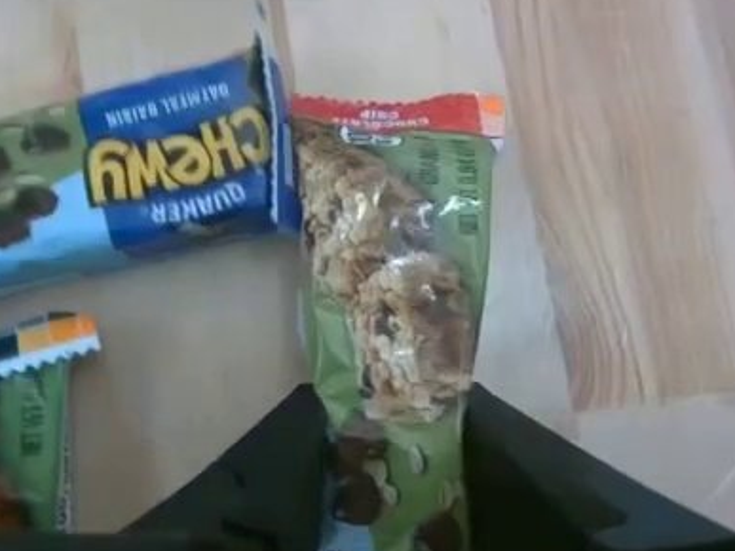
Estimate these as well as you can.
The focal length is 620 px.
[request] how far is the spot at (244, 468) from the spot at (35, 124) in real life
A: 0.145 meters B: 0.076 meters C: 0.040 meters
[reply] B
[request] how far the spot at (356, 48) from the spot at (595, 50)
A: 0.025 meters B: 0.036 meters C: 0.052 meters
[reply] C
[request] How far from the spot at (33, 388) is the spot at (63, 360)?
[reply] 0.007 meters
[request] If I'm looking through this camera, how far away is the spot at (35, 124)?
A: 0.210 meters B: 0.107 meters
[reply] B
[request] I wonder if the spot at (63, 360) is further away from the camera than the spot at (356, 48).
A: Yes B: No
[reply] B
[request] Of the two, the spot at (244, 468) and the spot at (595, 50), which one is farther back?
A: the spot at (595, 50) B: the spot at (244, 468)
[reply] A
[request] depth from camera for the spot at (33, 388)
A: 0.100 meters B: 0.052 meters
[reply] A
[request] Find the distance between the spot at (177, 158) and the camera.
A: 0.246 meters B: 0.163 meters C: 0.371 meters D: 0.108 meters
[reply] D
